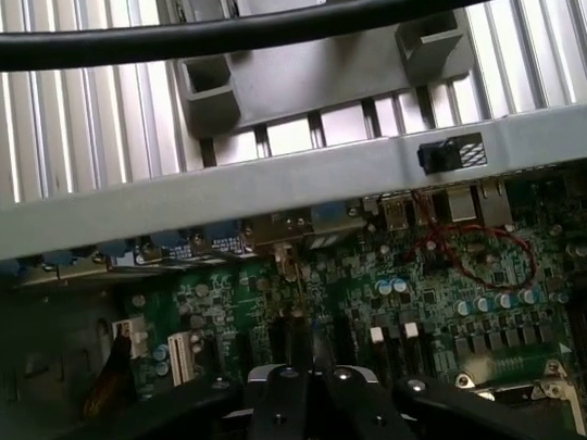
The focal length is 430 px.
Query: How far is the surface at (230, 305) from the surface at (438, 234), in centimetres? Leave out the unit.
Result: 13.8
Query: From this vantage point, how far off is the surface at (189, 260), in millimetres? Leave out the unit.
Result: 207
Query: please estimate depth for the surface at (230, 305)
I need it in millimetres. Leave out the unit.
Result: 272
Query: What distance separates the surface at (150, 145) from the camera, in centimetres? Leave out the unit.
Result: 30.5
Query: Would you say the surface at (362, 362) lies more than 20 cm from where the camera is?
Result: yes
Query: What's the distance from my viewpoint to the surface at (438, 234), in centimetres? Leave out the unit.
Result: 27.1
